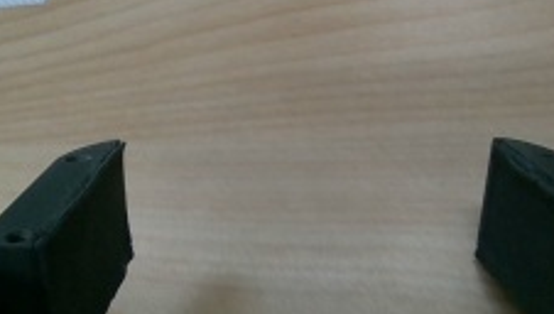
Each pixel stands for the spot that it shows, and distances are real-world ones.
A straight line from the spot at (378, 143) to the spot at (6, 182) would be 4 inches long.
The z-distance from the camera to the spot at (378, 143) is 5 inches.
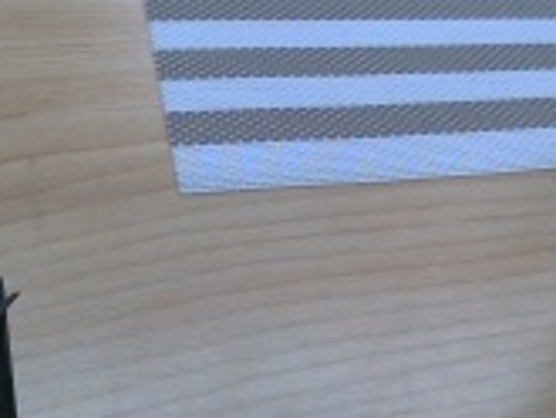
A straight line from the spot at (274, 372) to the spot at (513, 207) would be 3 inches long.
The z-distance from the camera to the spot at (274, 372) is 6 inches.
